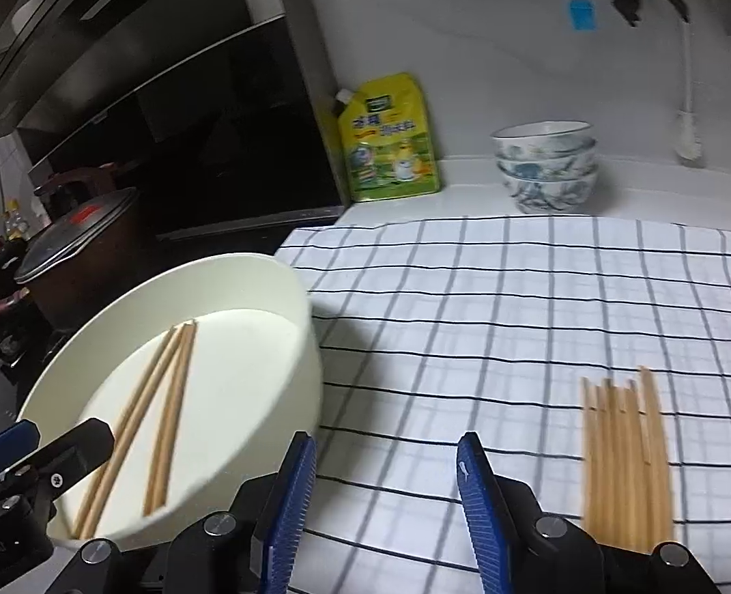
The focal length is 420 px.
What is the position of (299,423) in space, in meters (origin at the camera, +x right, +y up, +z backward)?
(-0.039, -0.073, -0.234)

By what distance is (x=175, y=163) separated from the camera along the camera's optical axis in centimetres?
63.7

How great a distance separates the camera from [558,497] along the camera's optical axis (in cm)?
19.6

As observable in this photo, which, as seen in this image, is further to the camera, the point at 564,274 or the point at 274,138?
the point at 274,138

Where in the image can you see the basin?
(274, 390)

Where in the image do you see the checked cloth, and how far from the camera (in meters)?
[588,308], 0.310 meters

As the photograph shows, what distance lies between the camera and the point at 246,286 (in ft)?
1.23

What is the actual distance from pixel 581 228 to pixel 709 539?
310 mm

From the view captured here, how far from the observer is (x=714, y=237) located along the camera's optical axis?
30.4 centimetres

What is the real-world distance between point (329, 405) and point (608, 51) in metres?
0.51

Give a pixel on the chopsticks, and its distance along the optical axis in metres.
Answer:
(170, 416), 0.290 metres

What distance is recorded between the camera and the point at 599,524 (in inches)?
6.77

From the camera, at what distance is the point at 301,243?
504mm

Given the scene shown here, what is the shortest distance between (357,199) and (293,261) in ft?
0.57

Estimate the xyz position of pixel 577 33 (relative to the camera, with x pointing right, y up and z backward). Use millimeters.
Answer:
(247, 331, -389)

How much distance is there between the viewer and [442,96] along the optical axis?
0.51 metres

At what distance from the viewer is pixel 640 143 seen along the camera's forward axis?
1.423ft

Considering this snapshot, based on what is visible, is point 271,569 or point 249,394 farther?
point 249,394

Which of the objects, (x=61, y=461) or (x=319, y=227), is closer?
(x=61, y=461)
